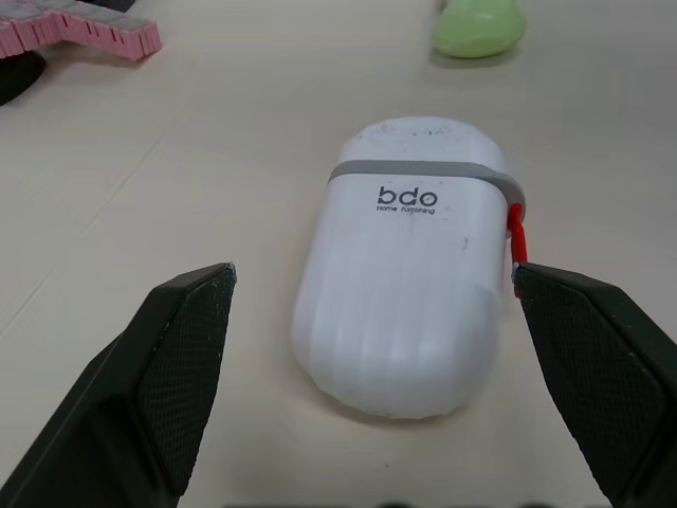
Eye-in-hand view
The white soap case at <407, 265> and the spot at <566, 313>: which of them is farther from the lens? Reply in plain English.
Of the white soap case at <407, 265> and the spot at <566, 313>, the one farther from the camera is the white soap case at <407, 265>.
How far off is the spot at <415, 242> from whoever took this picture? Reply in plain English.
The spot at <415, 242> is at a depth of 5.2 inches.
Determine whether the spot at <313, 362> is positioned at a distance of less than 3 inches from the camera. Answer yes or no.
no
From the camera, how far is the spot at <421, 213>? Reply in plain English.
The spot at <421, 213> has a depth from the camera of 5.3 inches.
What depth does the camera see the spot at <447, 394> at? Reply in plain English.
The z-distance from the camera to the spot at <447, 394> is 4.5 inches.
How far does the spot at <106, 52> lie from the point of view of this shot? Reply in plain English.
Judging by eye, the spot at <106, 52> is 13.5 inches from the camera.
Distance of the spot at <604, 318> from the lens? Reply in plain English.
The z-distance from the camera to the spot at <604, 318> is 2.7 inches.
